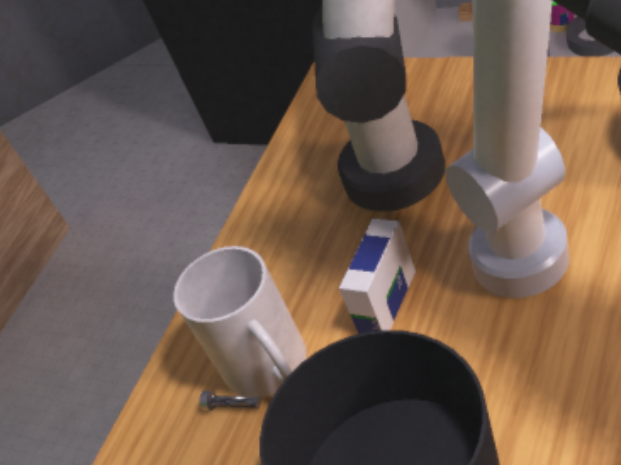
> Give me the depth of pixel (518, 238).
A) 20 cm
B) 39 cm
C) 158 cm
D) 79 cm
D
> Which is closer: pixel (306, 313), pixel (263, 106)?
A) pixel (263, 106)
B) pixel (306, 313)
B
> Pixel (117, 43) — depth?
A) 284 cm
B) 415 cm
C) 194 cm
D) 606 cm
A
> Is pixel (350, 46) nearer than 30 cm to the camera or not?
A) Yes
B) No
B
